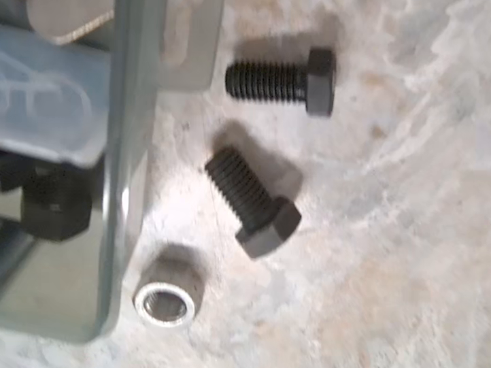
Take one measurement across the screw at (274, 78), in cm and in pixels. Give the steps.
Physical span ≈ 3.3 cm
Opposite edges: (225, 76), (333, 82)
Span in the image = √((333 − 225)² + (82 − 76)²) = 108 px
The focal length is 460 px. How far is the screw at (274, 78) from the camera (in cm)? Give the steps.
Distance = focal length × physical span / span in the image = 460 × 3.3 / 108 = 14.1 cm
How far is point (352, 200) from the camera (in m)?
0.17
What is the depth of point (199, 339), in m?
0.20
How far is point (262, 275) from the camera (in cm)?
18.4
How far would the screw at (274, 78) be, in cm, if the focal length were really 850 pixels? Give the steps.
Distance = focal length × physical span / span in the image = 850 × 3.3 / 108 = 26.0 cm
